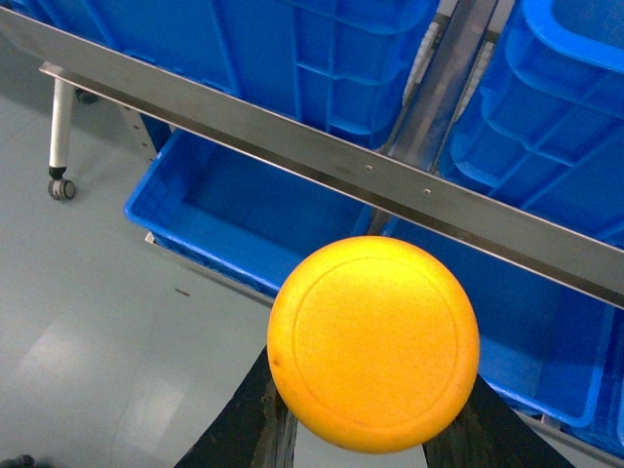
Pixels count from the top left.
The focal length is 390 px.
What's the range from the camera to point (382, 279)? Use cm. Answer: 7 cm.
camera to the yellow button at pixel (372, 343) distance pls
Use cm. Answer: 7 cm.
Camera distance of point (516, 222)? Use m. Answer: 0.33 m.
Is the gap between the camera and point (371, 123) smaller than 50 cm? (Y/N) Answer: Y.
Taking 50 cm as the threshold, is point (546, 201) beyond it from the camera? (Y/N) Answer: N.
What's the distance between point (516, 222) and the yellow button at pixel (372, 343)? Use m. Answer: 0.31 m.
